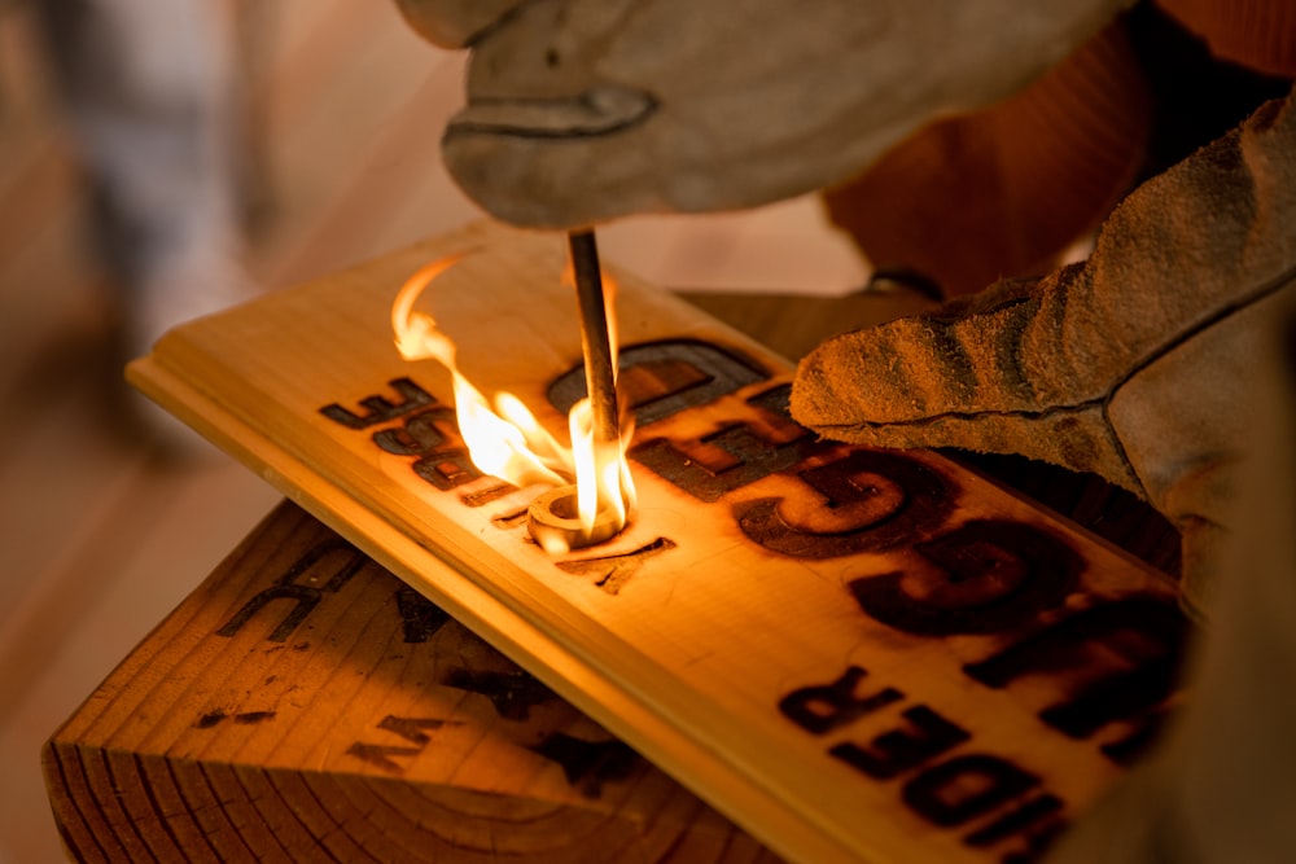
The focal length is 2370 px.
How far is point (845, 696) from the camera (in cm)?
77.9
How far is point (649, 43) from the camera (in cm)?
74.6
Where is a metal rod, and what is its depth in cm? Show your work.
Pixel: (594, 337)
Endpoints: (581, 231), (609, 441)
Size in pixels = sqrt((609 - 581)^2 + (441 - 231)^2) = 212 px
Physical size ≈ 7.5 cm
Depth = focal length * physical size / size in pixels = 2370 * 7.5 / 212 = 83.8 cm
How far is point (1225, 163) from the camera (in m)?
0.789
